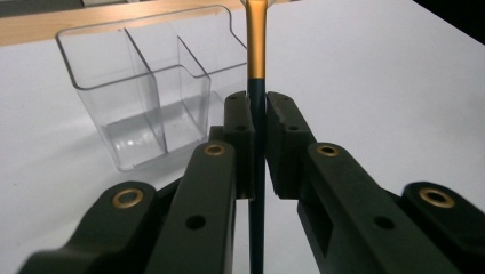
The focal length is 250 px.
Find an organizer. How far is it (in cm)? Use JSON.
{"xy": [143, 115], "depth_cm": 17.6}
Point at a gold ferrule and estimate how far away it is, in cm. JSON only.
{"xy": [257, 27], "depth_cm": 10.3}
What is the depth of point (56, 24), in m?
0.354
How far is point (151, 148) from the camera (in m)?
0.214
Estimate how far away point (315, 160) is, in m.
0.074
